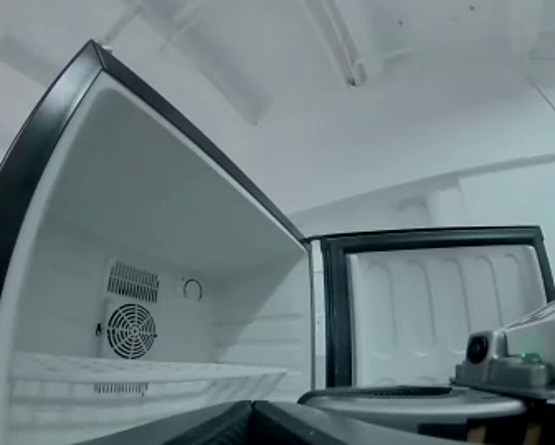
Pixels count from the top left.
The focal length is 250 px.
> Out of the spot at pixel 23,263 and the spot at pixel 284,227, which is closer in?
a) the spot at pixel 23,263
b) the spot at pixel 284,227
a
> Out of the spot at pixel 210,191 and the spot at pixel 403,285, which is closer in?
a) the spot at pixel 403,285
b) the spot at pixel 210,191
b
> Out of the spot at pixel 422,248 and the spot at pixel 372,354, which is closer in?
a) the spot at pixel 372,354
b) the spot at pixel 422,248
a
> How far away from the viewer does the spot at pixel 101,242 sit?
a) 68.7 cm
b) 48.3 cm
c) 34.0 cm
c
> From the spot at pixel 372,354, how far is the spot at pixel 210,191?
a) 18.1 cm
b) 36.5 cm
b
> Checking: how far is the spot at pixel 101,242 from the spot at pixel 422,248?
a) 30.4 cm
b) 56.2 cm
b
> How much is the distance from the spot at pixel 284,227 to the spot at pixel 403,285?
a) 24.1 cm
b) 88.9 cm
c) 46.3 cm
a
